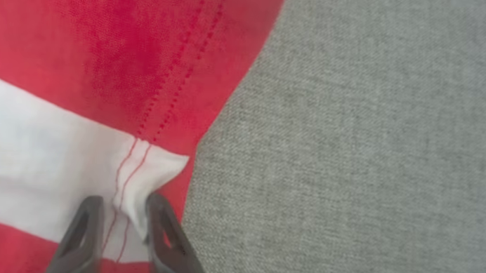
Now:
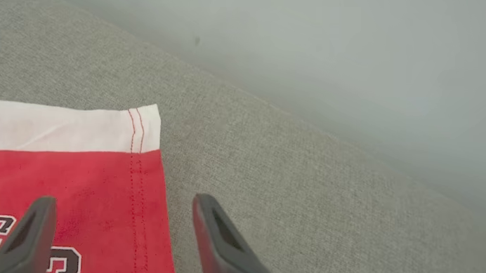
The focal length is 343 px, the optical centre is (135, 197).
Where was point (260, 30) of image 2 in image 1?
out of view
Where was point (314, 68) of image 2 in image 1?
out of view
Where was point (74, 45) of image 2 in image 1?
out of view
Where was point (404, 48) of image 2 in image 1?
out of view
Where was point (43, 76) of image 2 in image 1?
out of view
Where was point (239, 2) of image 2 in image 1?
out of view
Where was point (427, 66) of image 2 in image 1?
out of view
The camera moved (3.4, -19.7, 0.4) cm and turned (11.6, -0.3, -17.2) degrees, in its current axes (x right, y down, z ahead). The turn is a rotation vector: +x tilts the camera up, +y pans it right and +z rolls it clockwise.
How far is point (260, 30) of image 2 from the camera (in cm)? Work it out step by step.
In image 1: out of view, so can't triangulate
Depth ~ 32.9 cm
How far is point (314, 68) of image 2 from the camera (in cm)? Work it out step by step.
In image 1: out of view, so can't triangulate
Depth ~ 33.3 cm
